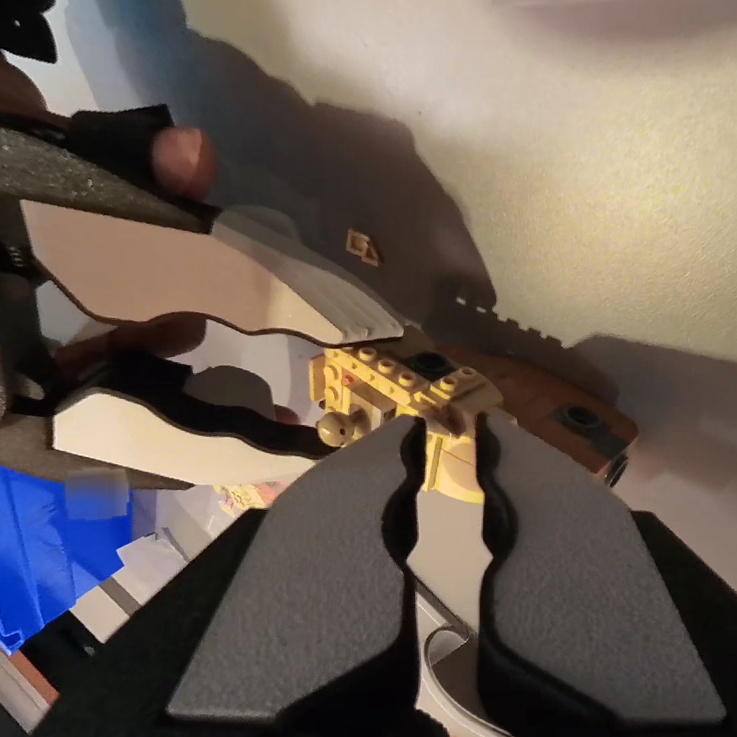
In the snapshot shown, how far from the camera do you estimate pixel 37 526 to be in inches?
14.39

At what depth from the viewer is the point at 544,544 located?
0.261ft

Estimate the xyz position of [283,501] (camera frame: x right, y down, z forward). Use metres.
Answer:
(-0.015, 0.025, 0.097)

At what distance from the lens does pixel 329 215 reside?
0.732ft

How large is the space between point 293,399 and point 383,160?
0.119m

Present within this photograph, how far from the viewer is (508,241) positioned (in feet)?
0.582

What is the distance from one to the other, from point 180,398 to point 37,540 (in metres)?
0.266

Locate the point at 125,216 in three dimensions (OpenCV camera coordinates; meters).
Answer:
(-0.055, -0.033, 0.145)

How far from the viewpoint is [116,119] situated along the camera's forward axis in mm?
161

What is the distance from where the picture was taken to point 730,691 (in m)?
0.053

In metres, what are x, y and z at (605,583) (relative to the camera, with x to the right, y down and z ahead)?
(0.035, 0.032, 0.071)

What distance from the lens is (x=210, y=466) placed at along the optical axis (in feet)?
0.591

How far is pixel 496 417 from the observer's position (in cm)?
11.9

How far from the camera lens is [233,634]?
70 mm

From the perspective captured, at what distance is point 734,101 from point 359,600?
143mm
